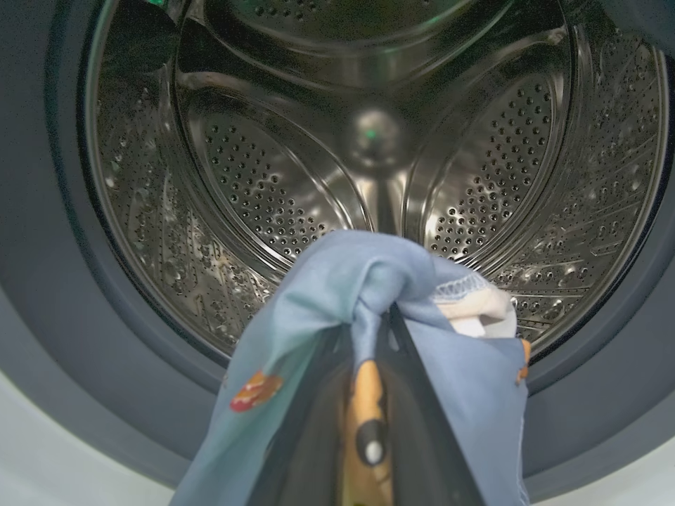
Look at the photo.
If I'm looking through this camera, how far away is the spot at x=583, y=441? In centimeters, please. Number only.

16.6

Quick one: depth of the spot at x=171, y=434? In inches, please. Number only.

7.3

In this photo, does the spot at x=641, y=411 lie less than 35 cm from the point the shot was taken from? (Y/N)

Y

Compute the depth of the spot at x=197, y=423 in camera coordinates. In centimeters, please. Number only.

20.3

